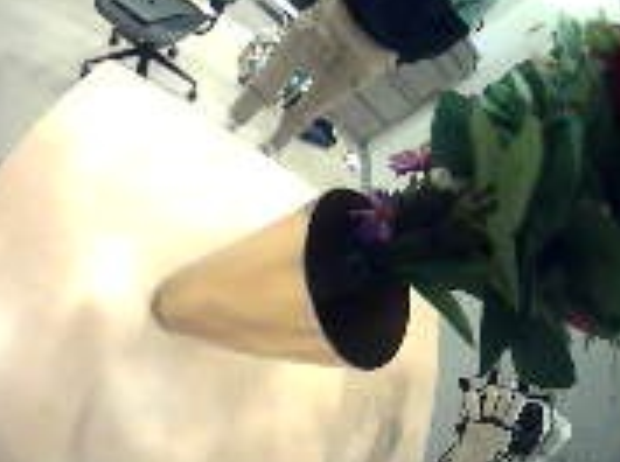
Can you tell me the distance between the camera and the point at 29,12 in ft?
2.000

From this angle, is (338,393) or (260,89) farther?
(260,89)

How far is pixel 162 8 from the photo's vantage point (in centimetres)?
73.6

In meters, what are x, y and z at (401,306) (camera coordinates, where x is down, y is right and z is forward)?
(0.045, 0.057, 0.163)

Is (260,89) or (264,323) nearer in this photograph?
(264,323)

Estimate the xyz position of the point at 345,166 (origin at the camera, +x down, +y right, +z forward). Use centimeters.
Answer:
(-50.6, 29.1, 211.4)

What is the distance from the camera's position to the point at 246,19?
2079mm

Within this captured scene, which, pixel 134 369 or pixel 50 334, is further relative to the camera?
pixel 134 369

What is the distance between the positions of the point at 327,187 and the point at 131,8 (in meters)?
1.509

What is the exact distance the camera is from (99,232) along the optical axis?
0.785 feet

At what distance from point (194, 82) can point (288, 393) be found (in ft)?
4.769

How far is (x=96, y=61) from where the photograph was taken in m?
0.818

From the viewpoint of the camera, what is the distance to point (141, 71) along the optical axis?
0.993 m

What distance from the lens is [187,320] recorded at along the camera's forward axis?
20.2 cm

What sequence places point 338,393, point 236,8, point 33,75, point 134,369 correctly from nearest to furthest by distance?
1. point 134,369
2. point 338,393
3. point 33,75
4. point 236,8

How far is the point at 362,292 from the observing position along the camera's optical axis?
18.3 centimetres

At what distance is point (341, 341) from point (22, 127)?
1.324 m

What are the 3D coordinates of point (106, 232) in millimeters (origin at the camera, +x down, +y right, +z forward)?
(5, -234, 246)

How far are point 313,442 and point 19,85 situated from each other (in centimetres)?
165.1

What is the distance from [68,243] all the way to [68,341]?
0.366ft

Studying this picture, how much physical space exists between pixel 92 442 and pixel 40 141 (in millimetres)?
375

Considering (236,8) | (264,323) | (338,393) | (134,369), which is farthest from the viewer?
(236,8)

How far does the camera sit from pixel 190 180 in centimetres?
35.5
